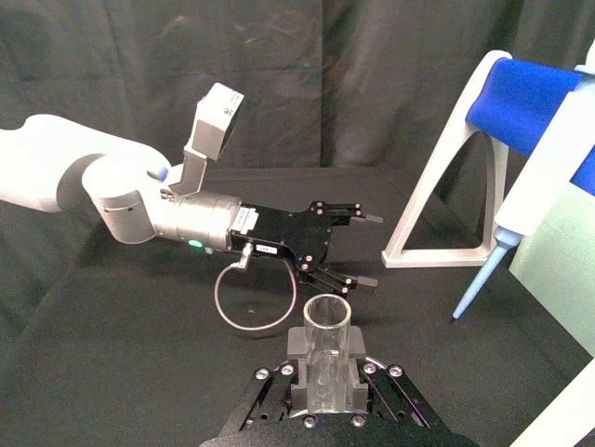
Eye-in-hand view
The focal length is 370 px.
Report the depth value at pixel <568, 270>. It's roughly 765 mm from the lens.
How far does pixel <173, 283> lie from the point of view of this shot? Depth: 463 mm.
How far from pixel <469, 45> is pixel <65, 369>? That's roughly 797 mm.
